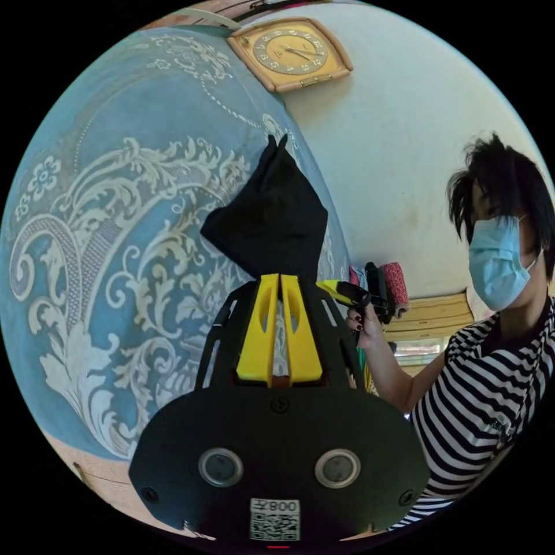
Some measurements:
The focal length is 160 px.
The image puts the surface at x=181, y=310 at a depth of 14cm.
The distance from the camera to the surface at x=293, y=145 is 46cm.
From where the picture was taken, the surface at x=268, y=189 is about 27cm away.
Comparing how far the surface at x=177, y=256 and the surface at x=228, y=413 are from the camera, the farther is the surface at x=177, y=256.
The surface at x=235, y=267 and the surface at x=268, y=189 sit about 17cm from each other.
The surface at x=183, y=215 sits 15cm from the camera.
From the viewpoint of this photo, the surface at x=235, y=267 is 21cm away.
